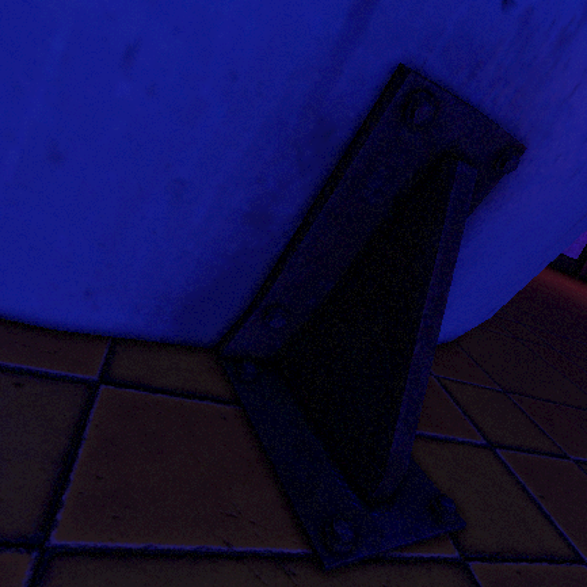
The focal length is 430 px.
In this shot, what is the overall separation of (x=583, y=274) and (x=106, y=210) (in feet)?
51.3

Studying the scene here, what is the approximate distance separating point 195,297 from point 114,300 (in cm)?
21

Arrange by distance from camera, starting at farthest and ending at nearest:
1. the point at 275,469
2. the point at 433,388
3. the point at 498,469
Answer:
the point at 433,388 > the point at 498,469 > the point at 275,469

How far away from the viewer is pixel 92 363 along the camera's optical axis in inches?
47.2

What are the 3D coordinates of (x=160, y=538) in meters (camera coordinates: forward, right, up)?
(0.83, -0.24, -0.44)

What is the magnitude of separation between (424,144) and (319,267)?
42cm

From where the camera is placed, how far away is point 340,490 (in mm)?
1080

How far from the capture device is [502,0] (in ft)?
2.86

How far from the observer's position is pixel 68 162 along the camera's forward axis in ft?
2.97

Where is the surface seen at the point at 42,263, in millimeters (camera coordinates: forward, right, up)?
(1064, -579, 74)

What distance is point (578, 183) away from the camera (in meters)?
1.43

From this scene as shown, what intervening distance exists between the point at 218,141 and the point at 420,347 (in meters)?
0.65

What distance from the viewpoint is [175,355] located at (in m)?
1.37

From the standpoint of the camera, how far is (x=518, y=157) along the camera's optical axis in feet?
3.58

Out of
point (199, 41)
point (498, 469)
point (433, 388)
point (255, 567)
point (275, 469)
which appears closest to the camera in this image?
point (199, 41)

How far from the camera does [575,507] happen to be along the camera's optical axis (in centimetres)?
140

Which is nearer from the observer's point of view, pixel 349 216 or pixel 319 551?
pixel 319 551

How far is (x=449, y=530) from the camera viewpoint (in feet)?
3.56

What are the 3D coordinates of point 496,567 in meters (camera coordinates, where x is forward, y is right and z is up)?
(1.05, 0.50, -0.66)

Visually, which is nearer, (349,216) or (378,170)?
(378,170)

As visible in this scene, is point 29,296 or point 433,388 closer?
point 29,296

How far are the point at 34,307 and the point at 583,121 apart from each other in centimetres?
166

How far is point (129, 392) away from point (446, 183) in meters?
0.94
